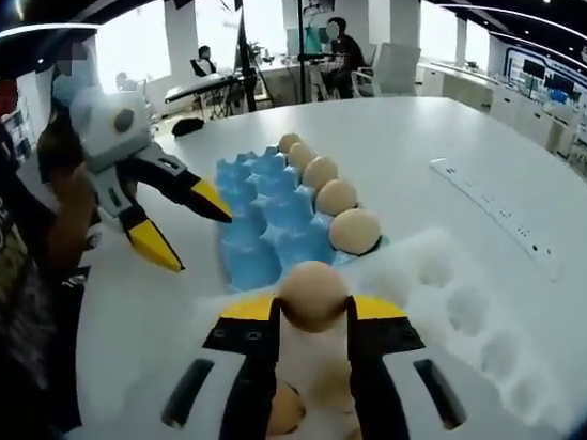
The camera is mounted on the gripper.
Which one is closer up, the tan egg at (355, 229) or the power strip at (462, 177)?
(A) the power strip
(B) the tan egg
(B)
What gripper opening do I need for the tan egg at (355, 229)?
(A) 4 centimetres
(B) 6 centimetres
(A)
